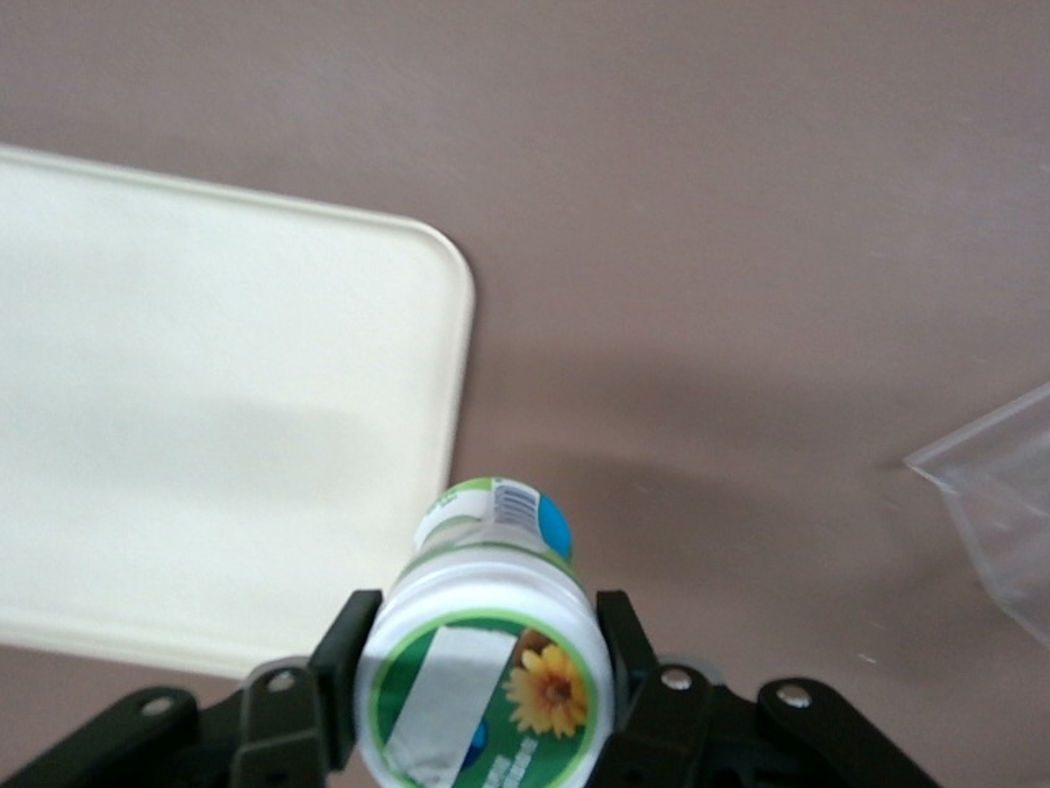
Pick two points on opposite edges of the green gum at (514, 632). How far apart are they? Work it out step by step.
Actual span: about 4.7 cm
Edge pixels: (369, 632), (601, 632)
Span in the image = 601 - 369 = 232 px
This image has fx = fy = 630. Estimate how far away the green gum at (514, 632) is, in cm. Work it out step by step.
Distance from the camera = focal length * actual span / span in the image = 630 * 4.7 / 232 = 12.8 cm
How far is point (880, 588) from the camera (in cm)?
35.9
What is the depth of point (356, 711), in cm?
12.3
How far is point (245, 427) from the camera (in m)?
0.34
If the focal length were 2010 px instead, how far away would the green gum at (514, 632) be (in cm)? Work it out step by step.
Distance from the camera = focal length * actual span / span in the image = 2010 * 4.7 / 232 = 40.7 cm
